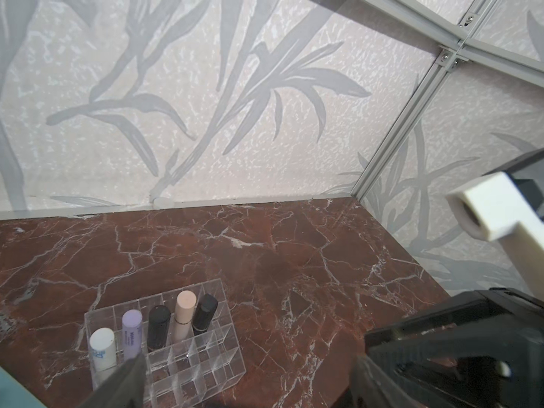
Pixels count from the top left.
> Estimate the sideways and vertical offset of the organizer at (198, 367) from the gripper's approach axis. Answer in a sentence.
Shift 5.6 cm left and 18.8 cm down.
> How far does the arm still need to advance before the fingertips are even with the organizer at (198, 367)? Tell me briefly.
13.7 cm forward.
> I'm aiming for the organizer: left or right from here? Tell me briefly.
Left, that's it.
